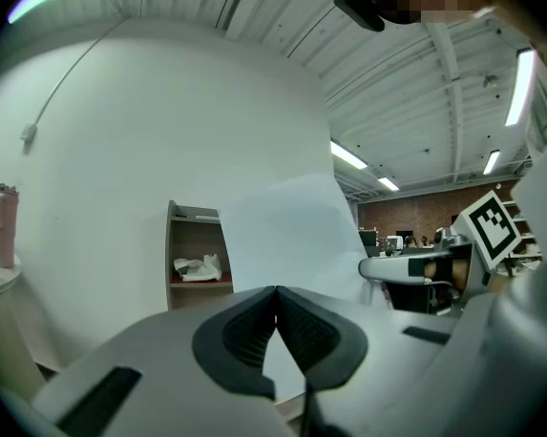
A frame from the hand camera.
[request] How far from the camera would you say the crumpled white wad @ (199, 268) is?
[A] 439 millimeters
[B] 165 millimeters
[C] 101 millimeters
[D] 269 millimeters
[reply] A
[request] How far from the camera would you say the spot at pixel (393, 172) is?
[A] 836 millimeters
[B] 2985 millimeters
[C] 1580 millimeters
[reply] B
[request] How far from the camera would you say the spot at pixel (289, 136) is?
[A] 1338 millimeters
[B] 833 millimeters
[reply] B
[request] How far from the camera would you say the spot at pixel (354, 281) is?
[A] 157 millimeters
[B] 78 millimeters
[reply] A
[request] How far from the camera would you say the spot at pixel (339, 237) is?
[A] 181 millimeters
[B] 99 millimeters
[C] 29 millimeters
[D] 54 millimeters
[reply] A
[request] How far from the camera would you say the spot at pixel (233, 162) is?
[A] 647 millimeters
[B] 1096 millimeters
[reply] A
